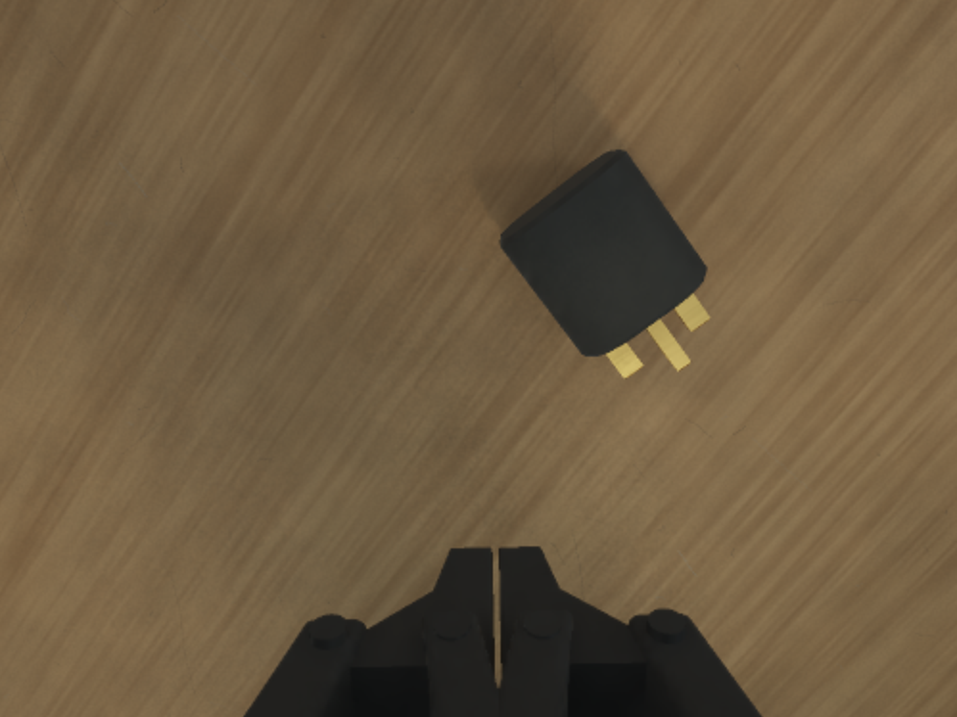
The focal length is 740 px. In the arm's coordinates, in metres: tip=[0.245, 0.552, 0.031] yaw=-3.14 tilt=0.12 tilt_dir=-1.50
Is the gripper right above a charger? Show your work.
Charger: at (608, 261)
Where the gripper would land: (495, 390)
Gap right in the image ≈ 0.027 m
Gap up in the image ≈ 0.042 m
Image right, in the arm's axes = (cos(yaw), sin(yaw)) = (cos(-3.14), sin(-3.14)) = (-1.000, -0.002)
Image up, in the arm's axes = (-sin(yaw), cos(yaw)) = (0.002, -1.000)
Move = gap right × image right + gap up × image up = 0.027 × (-1.000, -0.002) + 0.042 × (0.002, -1.000) = (-0.027, -0.042) m
Target = tip + move = (0.245, 0.552) + (-0.027, -0.042) = (0.218, 0.510) m
Length of the move = √((-0.027)² + (-0.042)²) = 0.050 m
Lined up (within 0.02 m)? 0.050 ≥ 0.02, so no
